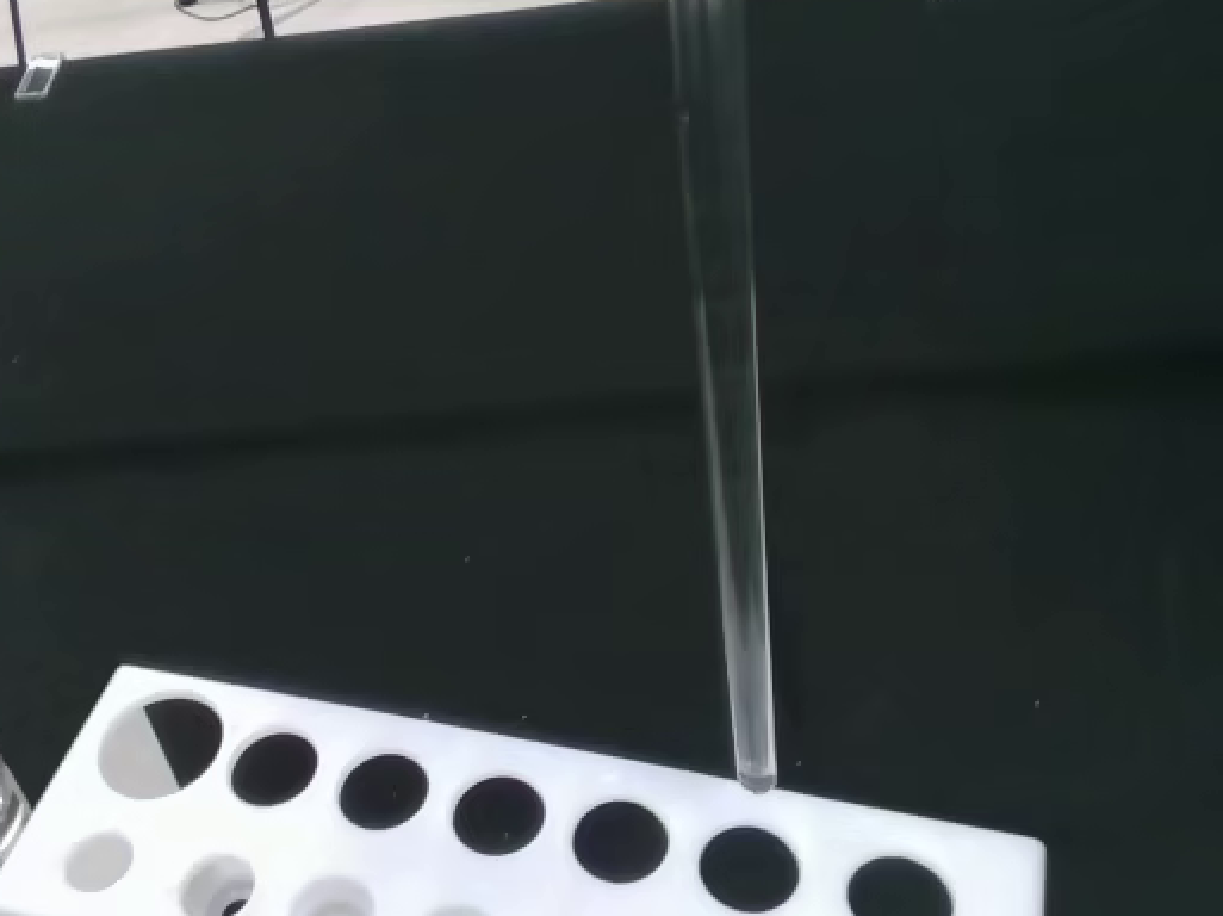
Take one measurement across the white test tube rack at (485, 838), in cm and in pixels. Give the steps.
True span ≈ 19.9 cm
Edges: (36, 812), (885, 812)
Apparent span = 885 - 36 = 849 px
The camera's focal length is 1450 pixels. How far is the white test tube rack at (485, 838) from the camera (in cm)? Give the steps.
Depth = focal length · true span / apparent span = 1450 · 19.9 / 849 = 34.0 cm
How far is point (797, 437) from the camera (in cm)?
54.6
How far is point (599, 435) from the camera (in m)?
0.56
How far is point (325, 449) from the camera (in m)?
0.57
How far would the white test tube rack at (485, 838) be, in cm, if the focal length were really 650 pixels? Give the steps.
Depth = focal length · true span / apparent span = 650 · 19.9 / 849 = 15.2 cm
